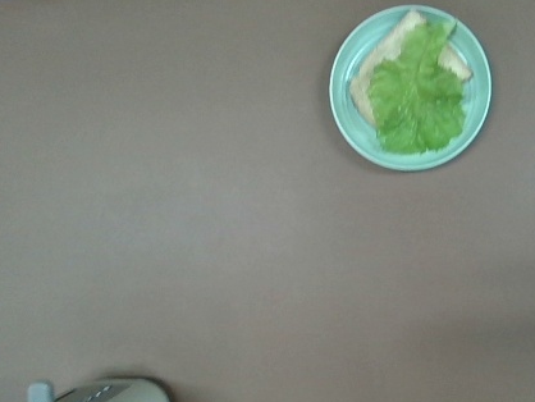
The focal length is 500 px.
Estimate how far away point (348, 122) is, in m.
0.628
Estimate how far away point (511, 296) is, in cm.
64.8
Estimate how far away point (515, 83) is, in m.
0.629
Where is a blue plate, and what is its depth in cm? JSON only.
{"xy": [369, 33], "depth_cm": 61.6}
